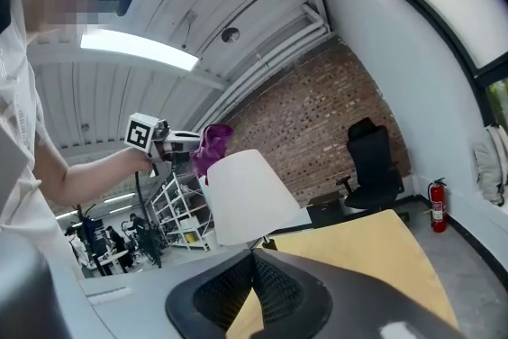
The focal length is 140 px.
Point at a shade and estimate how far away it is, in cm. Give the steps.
Pixel: (246, 194)
Opposite edges: (227, 156), (263, 235)
Span in pixels = √((263 − 227)² + (235 − 156)²) = 87 px
Real span ≈ 17.0 cm
Depth = focal length × real span / span in pixels = 140 × 17.0 / 87 = 27.4 cm
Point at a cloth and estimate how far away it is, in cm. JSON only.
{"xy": [214, 142], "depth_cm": 31.6}
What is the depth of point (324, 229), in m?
0.52
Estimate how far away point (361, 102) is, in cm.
132.9
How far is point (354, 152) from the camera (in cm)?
133.7
